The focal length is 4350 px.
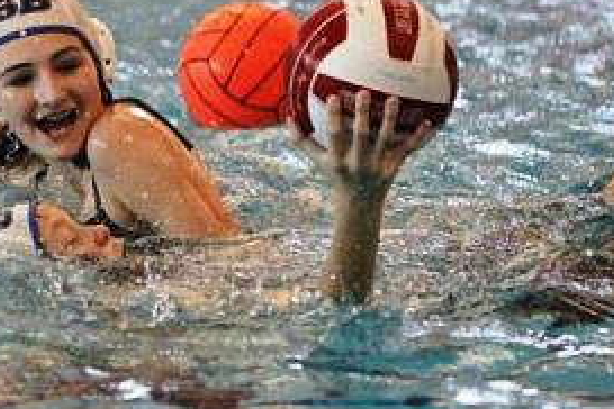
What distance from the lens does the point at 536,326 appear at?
1039 centimetres

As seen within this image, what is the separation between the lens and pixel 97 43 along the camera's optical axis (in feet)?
35.9

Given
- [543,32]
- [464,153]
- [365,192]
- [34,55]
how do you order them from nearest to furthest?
[365,192] → [34,55] → [464,153] → [543,32]

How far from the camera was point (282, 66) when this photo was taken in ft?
39.3

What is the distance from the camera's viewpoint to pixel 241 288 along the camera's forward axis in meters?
10.5

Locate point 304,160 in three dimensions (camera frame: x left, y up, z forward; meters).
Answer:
(0.01, 0.14, 14.02)

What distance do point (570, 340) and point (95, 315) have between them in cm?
113

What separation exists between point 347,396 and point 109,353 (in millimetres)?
719

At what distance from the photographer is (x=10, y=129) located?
11626 mm

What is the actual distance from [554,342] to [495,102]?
5.21m

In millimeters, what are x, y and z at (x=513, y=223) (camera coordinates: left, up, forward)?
(-576, -53, 12126)

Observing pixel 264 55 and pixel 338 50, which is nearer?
pixel 338 50

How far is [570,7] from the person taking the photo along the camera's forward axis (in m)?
18.3

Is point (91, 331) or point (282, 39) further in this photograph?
point (282, 39)

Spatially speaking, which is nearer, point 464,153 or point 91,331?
point 91,331

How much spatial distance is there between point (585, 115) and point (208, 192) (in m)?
4.32

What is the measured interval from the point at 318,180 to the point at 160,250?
9.43 ft

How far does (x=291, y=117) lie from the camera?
31.3 feet

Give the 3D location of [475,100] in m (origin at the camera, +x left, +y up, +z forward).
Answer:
(-0.60, 0.37, 15.43)

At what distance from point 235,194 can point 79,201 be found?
48.2 inches

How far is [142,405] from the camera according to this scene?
9212 millimetres

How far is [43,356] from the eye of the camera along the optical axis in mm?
9855

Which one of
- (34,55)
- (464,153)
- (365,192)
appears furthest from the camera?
(464,153)
